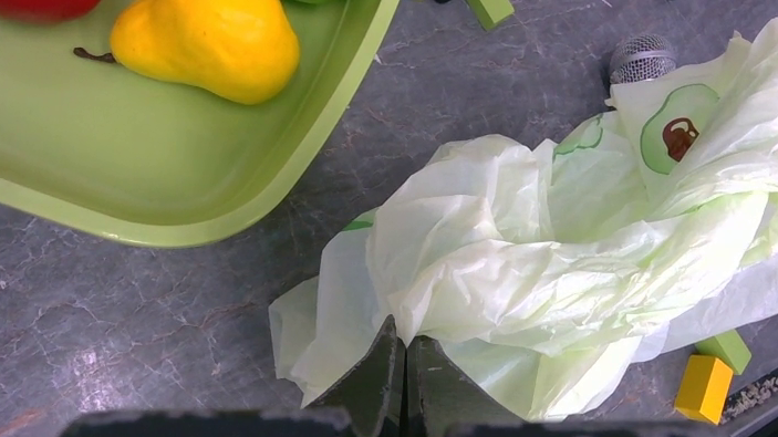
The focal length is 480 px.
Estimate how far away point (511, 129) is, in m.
0.36
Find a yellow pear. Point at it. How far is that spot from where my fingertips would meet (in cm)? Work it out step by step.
Where the fingertips would meet: at (407, 326), depth: about 14.9 cm
Yellow pear: at (208, 45), depth: about 21.9 cm
Forward = object depth - fingertip depth = 21.9 - 14.9 = 7.0 cm
Right of the fingertips: about -9.2 cm
Down from the fingertips: about -12.0 cm
Total distance = sqrt(forward^2 + right^2 + down^2) = sqrt(7.0^2 + (-9.2)^2 + (-12.0)^2) = 16.7 cm
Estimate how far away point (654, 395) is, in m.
0.40
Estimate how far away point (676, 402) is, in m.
0.40
